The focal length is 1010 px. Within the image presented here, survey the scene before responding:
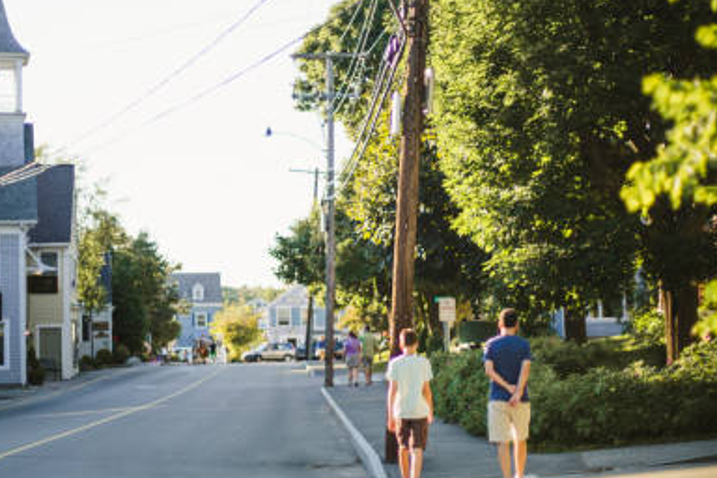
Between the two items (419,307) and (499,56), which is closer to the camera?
(499,56)

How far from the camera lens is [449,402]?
2026cm

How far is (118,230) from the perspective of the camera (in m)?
68.9

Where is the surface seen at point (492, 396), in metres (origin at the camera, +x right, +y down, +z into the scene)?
(1.48, 1.75, 11.31)

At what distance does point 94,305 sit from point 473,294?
29.4 m

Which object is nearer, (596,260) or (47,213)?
(596,260)

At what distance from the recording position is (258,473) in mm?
14003

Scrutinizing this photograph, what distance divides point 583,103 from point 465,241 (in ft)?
50.4

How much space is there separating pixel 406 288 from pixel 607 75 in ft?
18.4

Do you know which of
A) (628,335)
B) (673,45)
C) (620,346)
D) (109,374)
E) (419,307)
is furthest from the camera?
(109,374)

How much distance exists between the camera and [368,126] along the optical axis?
908 inches

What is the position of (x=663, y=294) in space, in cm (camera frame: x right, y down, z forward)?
(606, 109, 2029)

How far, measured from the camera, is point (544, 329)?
3188cm

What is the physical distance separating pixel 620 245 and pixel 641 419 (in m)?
4.56

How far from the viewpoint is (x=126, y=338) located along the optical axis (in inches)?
2835

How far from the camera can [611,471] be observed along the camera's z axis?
12548 millimetres

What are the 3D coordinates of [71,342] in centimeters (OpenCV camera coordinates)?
(-1406, 508, 4961)

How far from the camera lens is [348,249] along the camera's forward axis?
1674 inches

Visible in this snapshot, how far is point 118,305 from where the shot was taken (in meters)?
70.9

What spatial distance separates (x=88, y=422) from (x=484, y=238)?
389 inches

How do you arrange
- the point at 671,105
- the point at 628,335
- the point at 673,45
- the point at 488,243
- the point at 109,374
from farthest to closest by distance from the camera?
the point at 109,374, the point at 628,335, the point at 488,243, the point at 673,45, the point at 671,105

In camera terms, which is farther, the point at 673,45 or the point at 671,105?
the point at 673,45

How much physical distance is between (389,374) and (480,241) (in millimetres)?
9234
